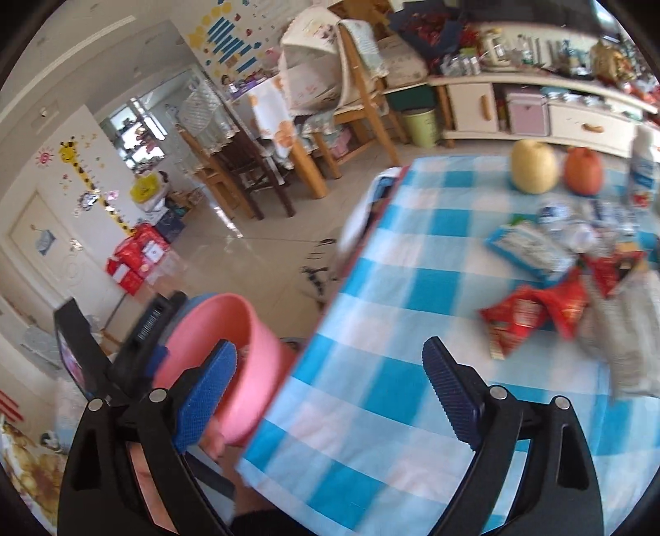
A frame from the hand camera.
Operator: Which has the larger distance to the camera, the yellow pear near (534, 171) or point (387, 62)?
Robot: The farther one is point (387, 62).
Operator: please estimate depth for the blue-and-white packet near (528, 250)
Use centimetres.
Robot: Estimated at 20.7 centimetres.
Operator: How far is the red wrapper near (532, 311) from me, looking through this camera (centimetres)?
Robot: Depth: 17.2 centimetres.
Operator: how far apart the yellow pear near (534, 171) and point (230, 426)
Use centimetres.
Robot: I get 47.5 centimetres.
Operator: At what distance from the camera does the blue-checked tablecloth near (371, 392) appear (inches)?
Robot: It's about 8.7 inches away.
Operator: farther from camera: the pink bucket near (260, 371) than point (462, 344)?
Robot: Yes
